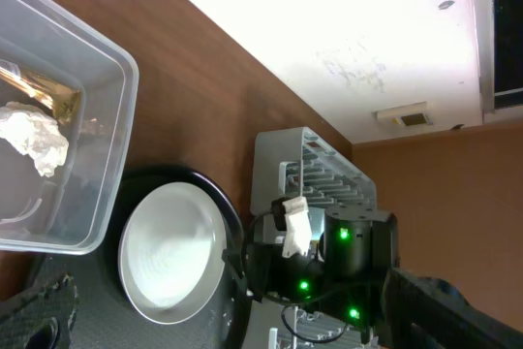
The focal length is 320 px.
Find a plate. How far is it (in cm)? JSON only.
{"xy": [171, 242], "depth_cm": 44.4}
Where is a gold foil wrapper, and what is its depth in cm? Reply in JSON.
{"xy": [58, 97], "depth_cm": 31.3}
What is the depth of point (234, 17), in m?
0.559
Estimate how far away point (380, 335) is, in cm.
30.4
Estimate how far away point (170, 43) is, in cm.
48.3
